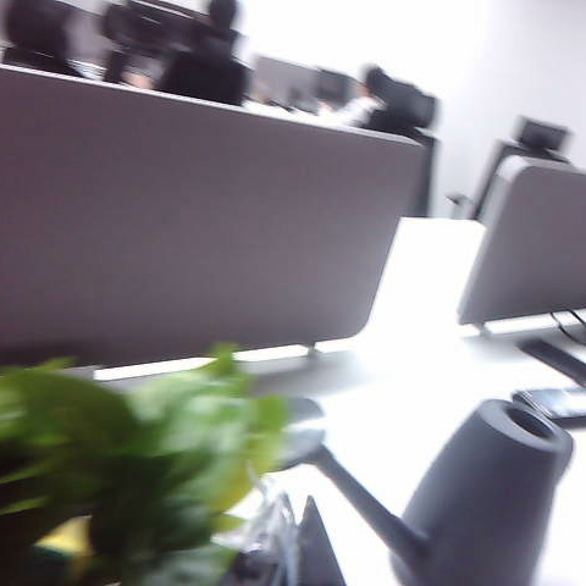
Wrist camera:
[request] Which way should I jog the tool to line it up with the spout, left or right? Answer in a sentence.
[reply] With respect to the fingers, the spout is located on the right.
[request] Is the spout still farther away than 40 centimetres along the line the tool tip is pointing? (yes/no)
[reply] no
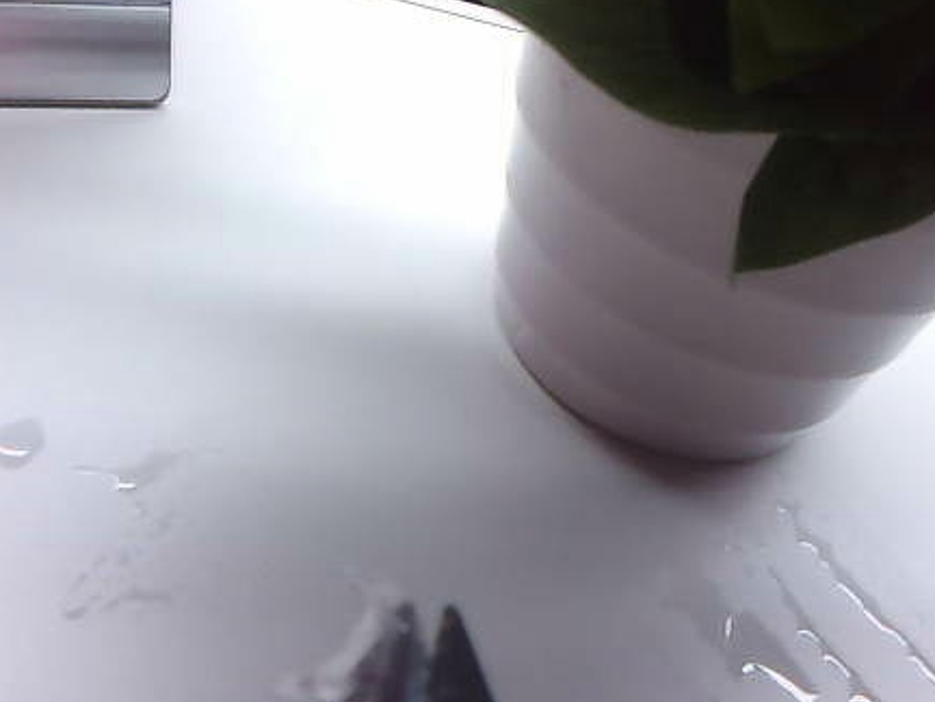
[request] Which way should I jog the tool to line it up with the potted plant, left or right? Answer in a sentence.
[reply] With respect to the fingers, the potted plant is located on the right.
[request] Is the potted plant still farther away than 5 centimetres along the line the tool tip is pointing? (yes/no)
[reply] yes
